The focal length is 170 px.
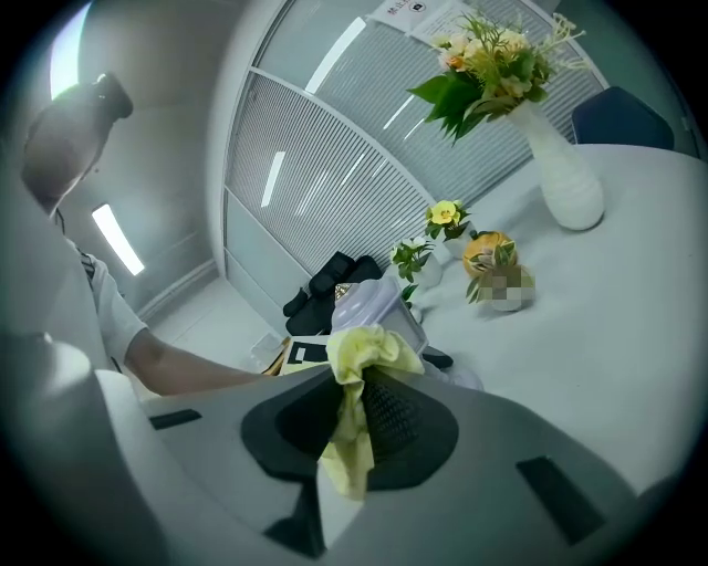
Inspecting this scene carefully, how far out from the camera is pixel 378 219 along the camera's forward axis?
893 millimetres

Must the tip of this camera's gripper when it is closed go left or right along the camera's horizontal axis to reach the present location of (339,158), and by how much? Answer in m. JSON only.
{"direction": "left", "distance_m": 0.060}

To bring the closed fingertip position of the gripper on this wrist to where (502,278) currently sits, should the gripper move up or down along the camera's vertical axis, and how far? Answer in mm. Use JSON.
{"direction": "up", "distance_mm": 59}

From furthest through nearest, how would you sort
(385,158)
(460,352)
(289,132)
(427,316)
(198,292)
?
(198,292) → (289,132) → (385,158) → (427,316) → (460,352)

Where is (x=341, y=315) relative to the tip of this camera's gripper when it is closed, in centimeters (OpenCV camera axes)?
(0.0, -2.9, 1.4)

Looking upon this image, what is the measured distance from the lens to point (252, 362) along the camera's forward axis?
140.1cm

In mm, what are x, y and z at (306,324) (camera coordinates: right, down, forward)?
(-395, 373, 1438)

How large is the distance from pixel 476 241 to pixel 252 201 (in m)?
1.675

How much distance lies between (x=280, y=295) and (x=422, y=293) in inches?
76.63

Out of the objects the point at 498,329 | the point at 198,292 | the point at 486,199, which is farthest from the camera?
the point at 198,292

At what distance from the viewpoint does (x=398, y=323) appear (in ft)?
0.380

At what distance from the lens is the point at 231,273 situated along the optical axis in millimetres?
2606

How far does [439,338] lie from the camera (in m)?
0.258

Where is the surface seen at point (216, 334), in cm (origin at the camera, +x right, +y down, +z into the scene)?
(-239.4, 91.8, 241.9)

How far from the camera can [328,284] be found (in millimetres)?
1100

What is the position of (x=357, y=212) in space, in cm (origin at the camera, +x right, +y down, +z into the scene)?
(3.8, -40.9, 93.0)

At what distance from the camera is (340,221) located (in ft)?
3.349

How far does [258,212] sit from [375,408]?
1.700 metres

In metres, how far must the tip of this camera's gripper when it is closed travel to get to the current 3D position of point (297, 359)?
0.094

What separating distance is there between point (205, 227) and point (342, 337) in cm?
333.7

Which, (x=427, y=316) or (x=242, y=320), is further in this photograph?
(x=242, y=320)

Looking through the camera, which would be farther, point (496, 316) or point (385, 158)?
point (385, 158)

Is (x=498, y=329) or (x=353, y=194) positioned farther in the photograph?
(x=353, y=194)

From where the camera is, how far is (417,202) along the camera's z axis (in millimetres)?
748

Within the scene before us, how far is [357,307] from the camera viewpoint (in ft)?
0.376

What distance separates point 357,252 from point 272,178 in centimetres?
85.5

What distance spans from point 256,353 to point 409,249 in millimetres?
1595
